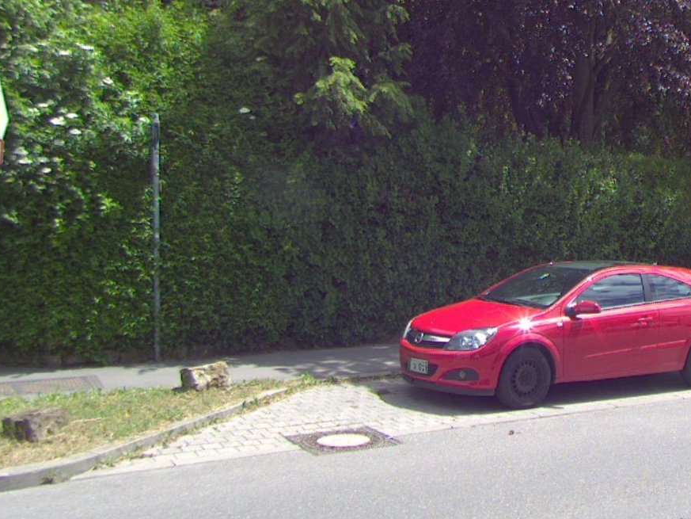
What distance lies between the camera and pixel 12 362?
32.6 ft

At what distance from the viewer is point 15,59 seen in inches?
403

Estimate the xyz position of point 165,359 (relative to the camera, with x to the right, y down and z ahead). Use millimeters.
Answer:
(-2232, 1206, 10269)

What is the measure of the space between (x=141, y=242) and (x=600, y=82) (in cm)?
1157

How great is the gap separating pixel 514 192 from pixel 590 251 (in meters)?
1.85

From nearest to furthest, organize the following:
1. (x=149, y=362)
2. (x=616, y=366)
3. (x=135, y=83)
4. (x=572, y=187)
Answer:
(x=616, y=366), (x=149, y=362), (x=135, y=83), (x=572, y=187)

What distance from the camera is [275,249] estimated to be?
36.2 ft

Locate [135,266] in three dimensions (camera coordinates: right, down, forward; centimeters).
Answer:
(-263, 8, 1032)

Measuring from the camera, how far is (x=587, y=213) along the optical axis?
1336cm

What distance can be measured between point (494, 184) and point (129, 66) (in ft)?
19.1

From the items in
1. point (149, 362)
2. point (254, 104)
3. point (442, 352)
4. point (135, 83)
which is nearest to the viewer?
point (442, 352)

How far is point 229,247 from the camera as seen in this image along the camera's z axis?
10763mm

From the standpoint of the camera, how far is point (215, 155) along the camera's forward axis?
1074 centimetres

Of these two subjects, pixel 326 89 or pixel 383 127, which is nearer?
pixel 326 89

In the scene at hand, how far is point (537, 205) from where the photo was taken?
42.7 feet

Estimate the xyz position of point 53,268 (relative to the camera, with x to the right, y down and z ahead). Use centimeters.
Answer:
(-351, 9, 1003)

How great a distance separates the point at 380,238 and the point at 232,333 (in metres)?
2.55

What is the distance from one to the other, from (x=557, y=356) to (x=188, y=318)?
5053mm

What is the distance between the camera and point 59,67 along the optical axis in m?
10.5

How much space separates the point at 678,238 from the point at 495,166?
415 cm

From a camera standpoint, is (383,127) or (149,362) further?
(383,127)

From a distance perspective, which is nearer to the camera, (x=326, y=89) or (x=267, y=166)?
(x=326, y=89)

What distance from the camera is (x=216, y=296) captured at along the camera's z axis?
1076 centimetres
